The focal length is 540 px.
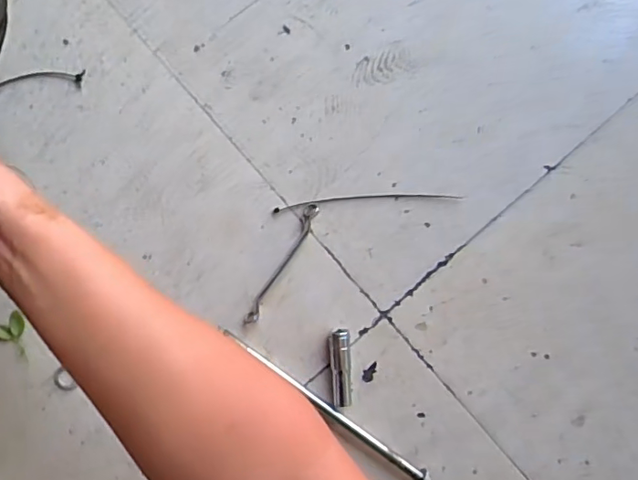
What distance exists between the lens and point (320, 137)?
0.55 metres

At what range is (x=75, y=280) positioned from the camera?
0.31m

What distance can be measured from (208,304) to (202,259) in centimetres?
4.7

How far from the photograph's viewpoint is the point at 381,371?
574mm

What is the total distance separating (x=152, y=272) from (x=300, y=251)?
0.501ft

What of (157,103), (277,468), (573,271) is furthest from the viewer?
(573,271)

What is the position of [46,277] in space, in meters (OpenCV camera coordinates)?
(-0.162, 0.023, 0.309)

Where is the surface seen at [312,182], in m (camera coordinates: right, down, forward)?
(-0.008, -0.058, 0.555)

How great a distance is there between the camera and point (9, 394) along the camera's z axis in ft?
1.73

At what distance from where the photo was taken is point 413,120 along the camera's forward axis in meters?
0.56

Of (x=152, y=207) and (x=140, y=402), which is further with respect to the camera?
(x=152, y=207)

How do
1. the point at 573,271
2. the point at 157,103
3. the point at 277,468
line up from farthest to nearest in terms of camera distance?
1. the point at 573,271
2. the point at 157,103
3. the point at 277,468

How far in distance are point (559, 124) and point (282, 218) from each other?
302 millimetres

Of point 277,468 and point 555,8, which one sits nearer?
point 277,468

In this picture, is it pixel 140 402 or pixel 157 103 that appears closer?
pixel 140 402

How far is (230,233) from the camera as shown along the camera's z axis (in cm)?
54.8

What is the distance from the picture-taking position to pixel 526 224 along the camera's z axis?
574 mm

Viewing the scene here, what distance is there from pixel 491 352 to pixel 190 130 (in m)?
0.39

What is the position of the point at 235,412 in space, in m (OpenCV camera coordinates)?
(-0.048, 0.099, 0.302)

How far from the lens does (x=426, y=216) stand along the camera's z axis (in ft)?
1.87

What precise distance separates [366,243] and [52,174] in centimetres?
32.3

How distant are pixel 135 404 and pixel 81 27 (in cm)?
39.0

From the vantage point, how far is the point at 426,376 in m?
0.58
